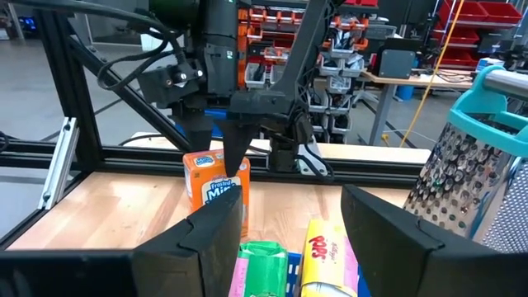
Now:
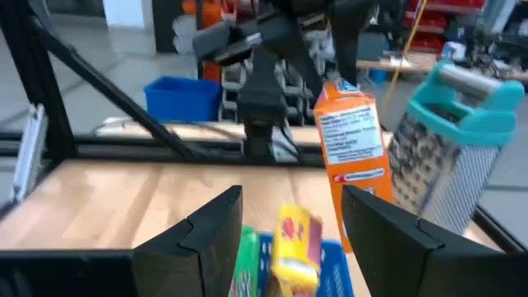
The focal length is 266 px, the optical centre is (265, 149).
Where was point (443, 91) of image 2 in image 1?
[492, 100]
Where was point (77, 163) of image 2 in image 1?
[105, 175]
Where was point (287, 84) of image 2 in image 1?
[313, 103]
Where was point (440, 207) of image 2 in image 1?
[495, 229]
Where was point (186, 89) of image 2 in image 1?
hidden
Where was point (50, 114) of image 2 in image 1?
[82, 126]
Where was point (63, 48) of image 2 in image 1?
[97, 62]
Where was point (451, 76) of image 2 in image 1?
[503, 80]
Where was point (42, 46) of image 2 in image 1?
[78, 62]
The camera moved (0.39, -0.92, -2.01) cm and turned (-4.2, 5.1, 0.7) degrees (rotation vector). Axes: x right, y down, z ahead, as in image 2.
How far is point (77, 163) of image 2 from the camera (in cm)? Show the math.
Same point in image 1: (105, 175)
Lens distortion: small
Without the rotation = (105, 175) rotated by (4.2, -5.1, -0.7) degrees = (72, 159)
Disparity in x = 72 − 77 = -5 px, too small to triangulate
Estimated depth ≈ 48.2 cm
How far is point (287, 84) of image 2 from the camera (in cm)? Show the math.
Same point in image 1: (313, 103)
Lens distortion: small
Without the rotation = (313, 103) rotated by (4.2, -5.1, -0.7) degrees = (289, 83)
Disparity in x = 289 − 287 = 2 px, too small to triangulate
Estimated depth ≈ 212.3 cm
